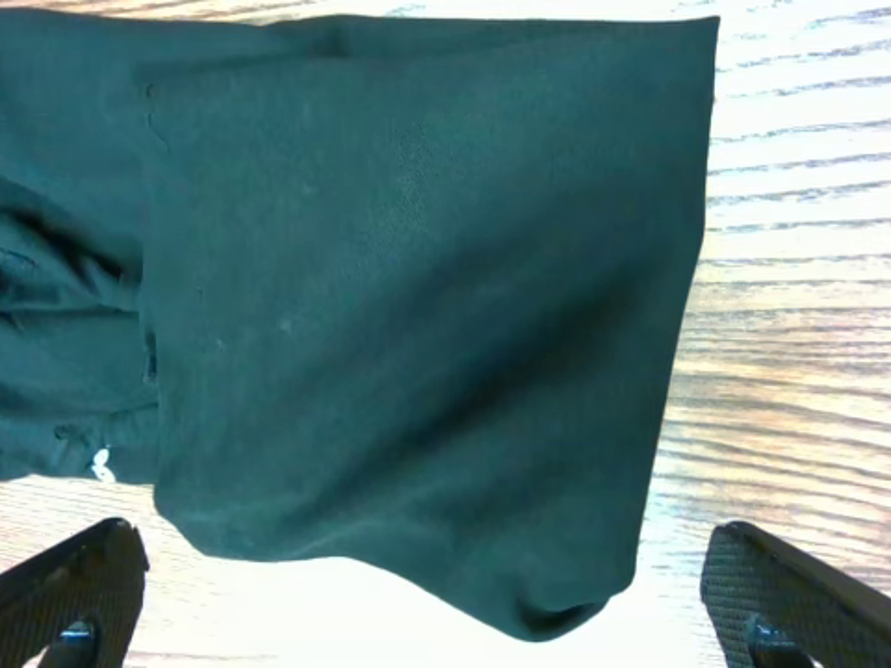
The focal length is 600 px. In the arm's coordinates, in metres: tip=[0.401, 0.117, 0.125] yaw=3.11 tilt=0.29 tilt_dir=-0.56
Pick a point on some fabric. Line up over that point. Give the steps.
Fabric: pixel (283, 256)
Going straight down, the gripper lands at: (514, 331)
Offset right in the image ≈ -0.087 m
Offset up in the image ≈ 0.024 m
Image right, in the arm's axes = (cos(yaw), sin(yaw)) = (cos(3.11), sin(3.11)) = (-1.000, 0.032)
Image up, in the arm's axes = (-sin(yaw), cos(yaw)) = (-0.032, -1.000)
Move = offset right × image right + offset up × image up = -0.087 × (-1.000, 0.032) + 0.024 × (-0.032, -1.000) = (0.086, -0.027) m
Goal = tip + move = (0.401, 0.117) + (0.086, -0.027) = (0.487, 0.090) m
Distance to move = √(0.086² + (-0.027)²) = 0.090 m
Lined up before moving (within 0.02 m)? 0.090 ≥ 0.02, so no
